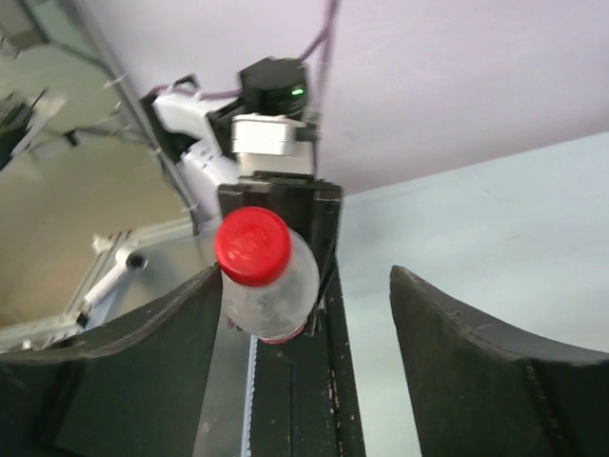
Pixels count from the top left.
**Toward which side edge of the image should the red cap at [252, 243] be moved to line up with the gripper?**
right

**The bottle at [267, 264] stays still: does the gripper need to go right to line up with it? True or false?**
false

